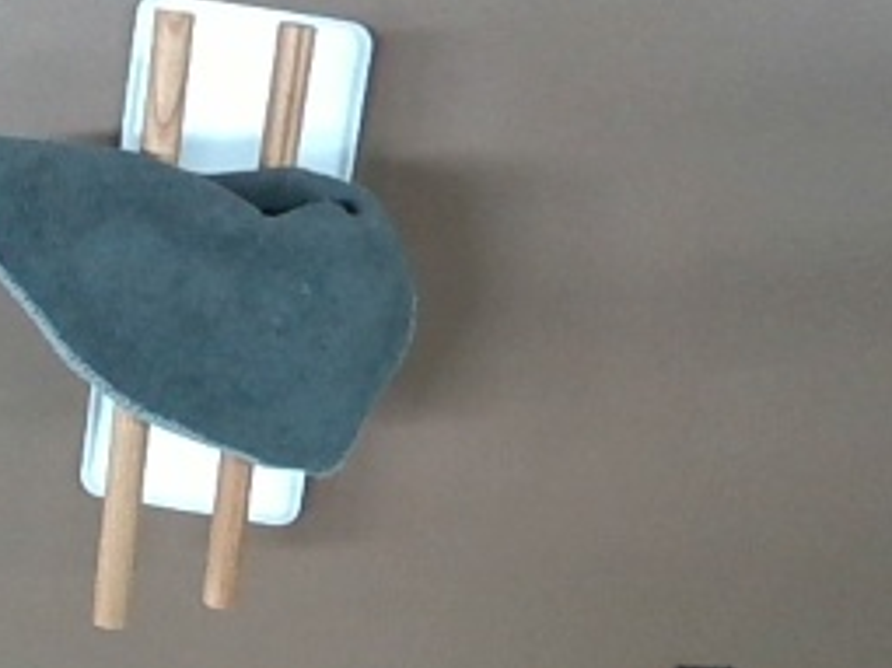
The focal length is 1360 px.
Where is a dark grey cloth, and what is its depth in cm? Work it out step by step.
Pixel: (243, 306)
Endpoints: (141, 412), (168, 169)
Size in the image = sqrt((168 - 141)**2 + (412 - 169)**2) = 244 px
Real size ~ 8.4 cm
Distance = focal length * real size / size in the image = 1360 * 8.4 / 244 = 46.8 cm
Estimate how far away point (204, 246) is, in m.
0.46
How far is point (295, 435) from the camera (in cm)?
46.7
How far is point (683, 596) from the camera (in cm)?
65.2
